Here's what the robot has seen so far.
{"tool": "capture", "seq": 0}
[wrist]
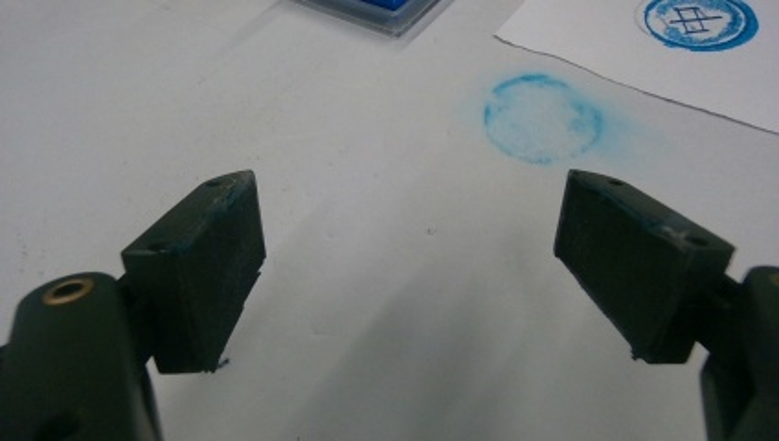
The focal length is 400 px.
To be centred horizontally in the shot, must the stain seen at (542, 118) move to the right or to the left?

left

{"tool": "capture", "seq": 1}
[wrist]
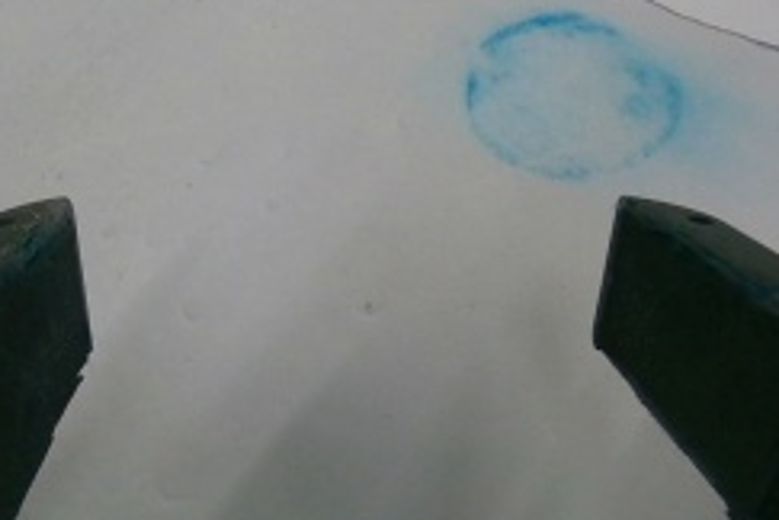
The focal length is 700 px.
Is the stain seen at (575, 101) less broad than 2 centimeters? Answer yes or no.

no

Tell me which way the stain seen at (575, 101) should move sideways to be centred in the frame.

left

